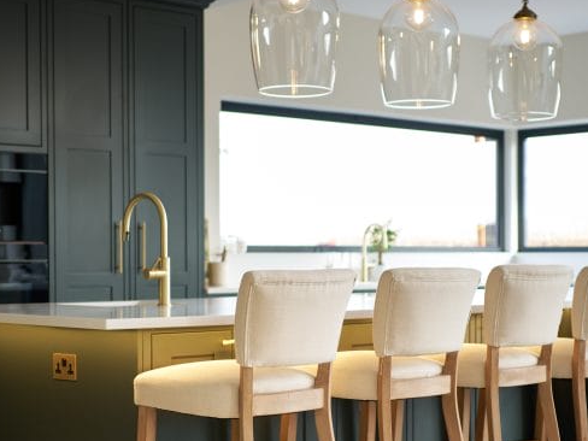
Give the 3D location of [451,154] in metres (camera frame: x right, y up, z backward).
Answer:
(1.22, 0.51, -8.98)

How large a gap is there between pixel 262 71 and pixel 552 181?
5.94 m

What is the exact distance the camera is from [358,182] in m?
8.27

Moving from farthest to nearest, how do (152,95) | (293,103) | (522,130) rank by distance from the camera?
(522,130)
(293,103)
(152,95)

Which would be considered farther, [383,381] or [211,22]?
[211,22]

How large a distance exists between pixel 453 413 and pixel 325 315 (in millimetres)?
650

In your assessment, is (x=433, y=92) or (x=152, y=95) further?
(x=152, y=95)

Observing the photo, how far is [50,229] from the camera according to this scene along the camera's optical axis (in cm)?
576

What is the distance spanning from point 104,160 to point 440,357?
2588 mm

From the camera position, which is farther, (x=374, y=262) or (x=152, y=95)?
(x=374, y=262)

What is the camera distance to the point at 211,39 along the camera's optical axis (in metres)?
7.04

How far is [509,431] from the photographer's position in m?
4.50

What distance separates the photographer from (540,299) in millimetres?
3865

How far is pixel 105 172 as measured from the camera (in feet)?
19.7

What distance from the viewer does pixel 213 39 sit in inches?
278

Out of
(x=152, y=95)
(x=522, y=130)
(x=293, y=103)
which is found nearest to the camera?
(x=152, y=95)

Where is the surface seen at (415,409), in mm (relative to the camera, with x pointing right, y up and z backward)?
(445, -692, -4185)

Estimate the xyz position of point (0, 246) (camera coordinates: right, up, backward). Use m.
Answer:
(-1.41, -0.13, -5.57)

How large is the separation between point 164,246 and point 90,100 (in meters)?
2.23

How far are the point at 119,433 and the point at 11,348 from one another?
25.3 inches

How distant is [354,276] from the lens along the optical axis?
331 centimetres

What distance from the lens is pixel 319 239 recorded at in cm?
795

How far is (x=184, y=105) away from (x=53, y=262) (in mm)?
1177
